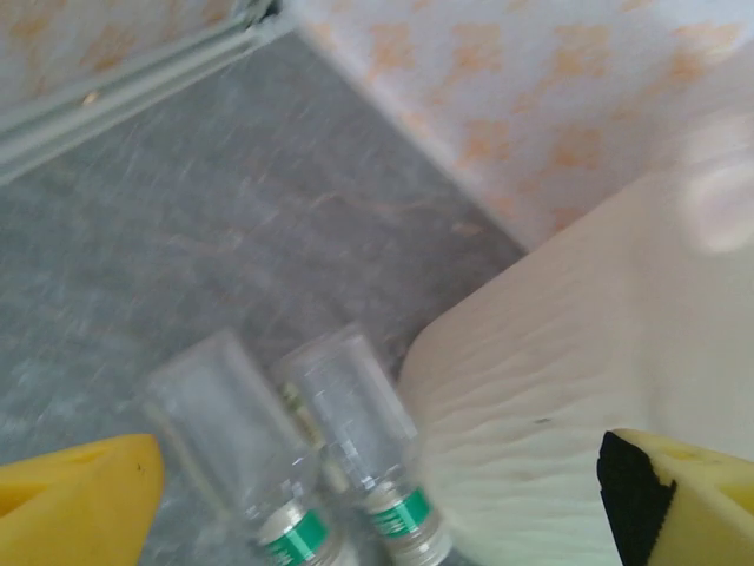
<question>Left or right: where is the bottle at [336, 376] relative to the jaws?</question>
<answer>Left</answer>
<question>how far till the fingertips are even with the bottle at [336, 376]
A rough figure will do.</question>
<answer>16 centimetres</answer>
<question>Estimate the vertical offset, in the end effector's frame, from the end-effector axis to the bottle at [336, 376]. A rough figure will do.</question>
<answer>Down 10 centimetres</answer>
